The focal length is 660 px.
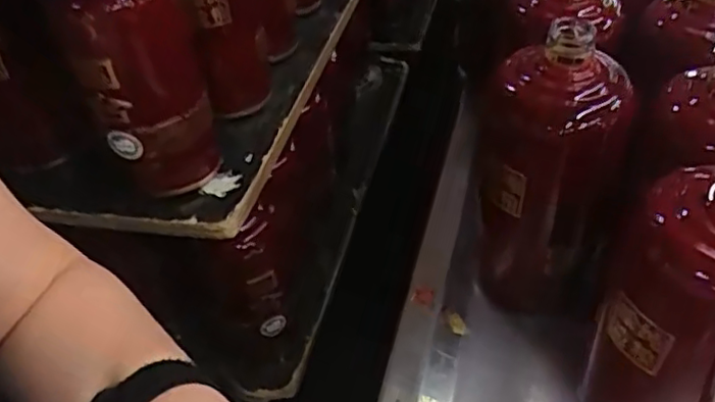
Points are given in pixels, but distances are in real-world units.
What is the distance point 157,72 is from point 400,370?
0.253 m

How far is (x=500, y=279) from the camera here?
1.484 feet

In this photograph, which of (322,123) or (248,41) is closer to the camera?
(248,41)

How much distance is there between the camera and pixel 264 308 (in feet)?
1.893

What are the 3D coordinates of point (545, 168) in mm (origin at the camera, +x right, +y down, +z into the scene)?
(102, -17, 354)

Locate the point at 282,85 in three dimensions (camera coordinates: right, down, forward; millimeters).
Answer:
(-68, -106, 617)

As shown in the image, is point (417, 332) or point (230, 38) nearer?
point (417, 332)

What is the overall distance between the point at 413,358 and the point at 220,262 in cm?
20.7

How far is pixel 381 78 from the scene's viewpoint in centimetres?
99.9

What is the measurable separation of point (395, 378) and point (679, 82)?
236 millimetres

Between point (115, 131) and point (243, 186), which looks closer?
point (115, 131)

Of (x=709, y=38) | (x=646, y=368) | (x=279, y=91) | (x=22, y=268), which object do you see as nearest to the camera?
(x=646, y=368)

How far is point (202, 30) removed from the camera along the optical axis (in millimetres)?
513

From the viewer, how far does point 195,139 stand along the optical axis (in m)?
0.507

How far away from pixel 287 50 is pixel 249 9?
4.40 inches

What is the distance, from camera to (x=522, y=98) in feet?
1.155

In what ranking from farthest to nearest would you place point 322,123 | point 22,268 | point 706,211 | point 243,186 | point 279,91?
point 322,123 → point 279,91 → point 243,186 → point 22,268 → point 706,211

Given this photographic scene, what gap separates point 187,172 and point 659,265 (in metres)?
0.350

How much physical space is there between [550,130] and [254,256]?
288 mm

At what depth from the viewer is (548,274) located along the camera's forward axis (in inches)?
16.57

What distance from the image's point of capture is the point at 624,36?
0.411 metres

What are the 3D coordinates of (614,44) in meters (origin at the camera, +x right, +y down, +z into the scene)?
(0.164, -0.100, 0.414)

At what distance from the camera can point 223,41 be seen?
539 millimetres
